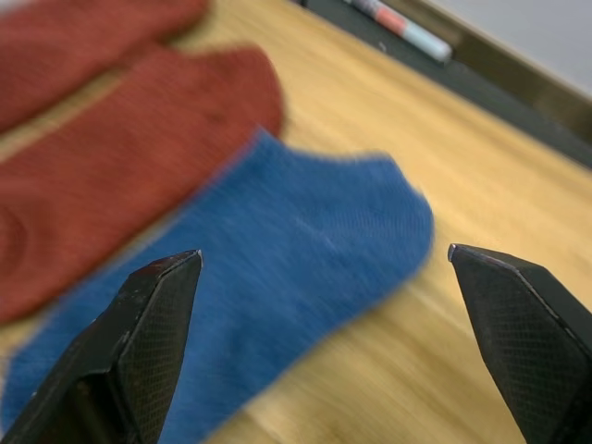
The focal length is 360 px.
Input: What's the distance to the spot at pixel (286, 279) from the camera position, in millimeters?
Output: That's 164 millimeters.
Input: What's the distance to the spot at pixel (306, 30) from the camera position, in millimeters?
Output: That's 263 millimeters.
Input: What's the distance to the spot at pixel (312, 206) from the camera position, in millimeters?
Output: That's 183 millimeters.
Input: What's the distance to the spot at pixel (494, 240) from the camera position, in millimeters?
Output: That's 187 millimeters.
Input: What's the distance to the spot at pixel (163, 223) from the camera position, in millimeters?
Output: That's 192 millimeters.
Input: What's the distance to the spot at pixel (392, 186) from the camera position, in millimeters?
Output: That's 186 millimeters.
